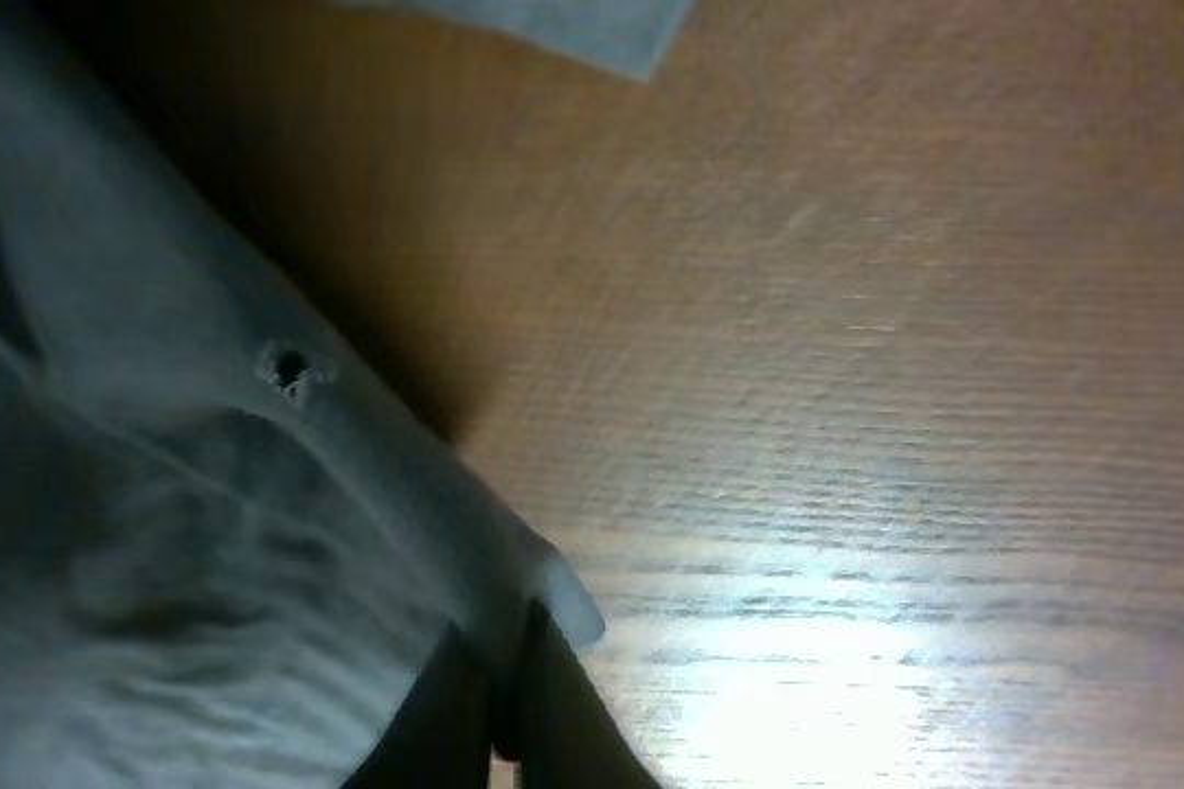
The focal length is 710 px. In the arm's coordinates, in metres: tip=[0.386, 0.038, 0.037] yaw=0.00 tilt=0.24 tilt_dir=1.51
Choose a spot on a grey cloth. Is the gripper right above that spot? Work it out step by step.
Grey cloth: at (612, 33)
Spot straight below the gripper: (499, 530)
Error right in the picture ≈ 0.018 m
Error up in the picture ≈ 0.088 m
Picture right, in the arm's axes = (cos(yaw), sin(yaw)) = (cos(0.00), sin(0.00)) = (1.000, 0.000)
Picture up, in the arm's axes = (-sin(yaw), cos(yaw)) = (0.000, 1.000)
Move = error right * picture right + error up * picture up = 0.018 * (1.000, 0.000) + 0.088 * (0.000, 1.000) = (0.018, 0.088) m
Target = tip + move = (0.386, 0.038) + (0.018, 0.088) = (0.404, 0.126) m
Length of the move = sqrt(0.018^2 + 0.088^2) = 0.090 m
Lined up (within 0.02 m)? 0.090 >= 0.02, so no
